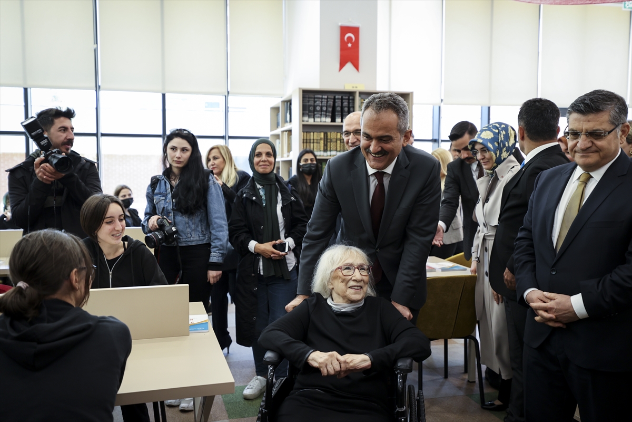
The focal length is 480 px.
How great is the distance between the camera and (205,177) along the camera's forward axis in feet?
10.2

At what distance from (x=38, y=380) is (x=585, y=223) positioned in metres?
1.83

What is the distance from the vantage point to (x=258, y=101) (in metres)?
7.61

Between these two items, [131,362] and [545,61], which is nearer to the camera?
[131,362]

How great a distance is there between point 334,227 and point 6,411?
141 centimetres

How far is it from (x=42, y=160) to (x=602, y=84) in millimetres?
9109

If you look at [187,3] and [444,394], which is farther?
[187,3]

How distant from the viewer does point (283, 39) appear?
7.39 m

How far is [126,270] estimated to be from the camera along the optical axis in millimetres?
2336

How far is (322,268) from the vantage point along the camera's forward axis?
2.22 m

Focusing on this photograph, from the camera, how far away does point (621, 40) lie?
28.4 ft

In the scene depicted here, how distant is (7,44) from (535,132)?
6633 millimetres

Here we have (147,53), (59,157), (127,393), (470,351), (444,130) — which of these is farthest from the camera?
(444,130)

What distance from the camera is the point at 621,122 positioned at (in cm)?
181

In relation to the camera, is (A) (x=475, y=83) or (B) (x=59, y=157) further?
(A) (x=475, y=83)

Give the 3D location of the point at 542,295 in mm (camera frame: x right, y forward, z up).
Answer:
(884, 1894, -328)

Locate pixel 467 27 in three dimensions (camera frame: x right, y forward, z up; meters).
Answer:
(2.50, 7.96, 3.01)

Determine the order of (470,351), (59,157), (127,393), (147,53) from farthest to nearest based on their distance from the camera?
(147,53)
(470,351)
(59,157)
(127,393)

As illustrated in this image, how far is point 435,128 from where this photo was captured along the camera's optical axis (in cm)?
818

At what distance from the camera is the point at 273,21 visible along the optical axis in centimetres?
735

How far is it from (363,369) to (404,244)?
0.54 metres

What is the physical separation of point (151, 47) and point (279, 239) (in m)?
4.84

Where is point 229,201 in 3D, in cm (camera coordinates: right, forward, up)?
(-70, 392, 8)
